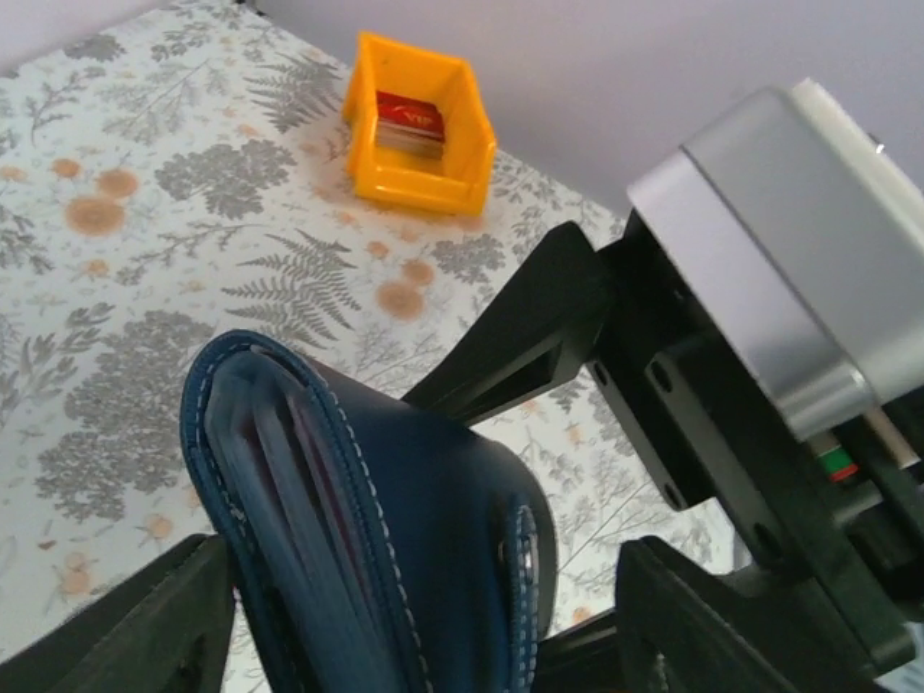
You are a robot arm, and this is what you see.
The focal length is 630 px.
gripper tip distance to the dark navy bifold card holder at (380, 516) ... 0.5 inches
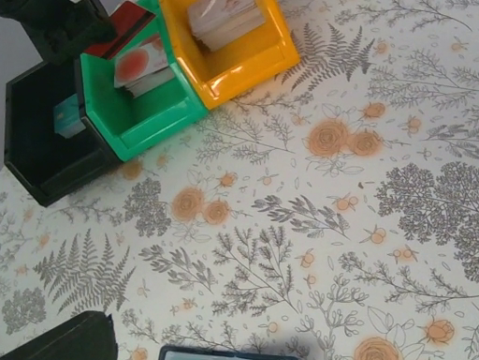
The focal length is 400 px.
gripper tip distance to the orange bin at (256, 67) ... 15.4 inches
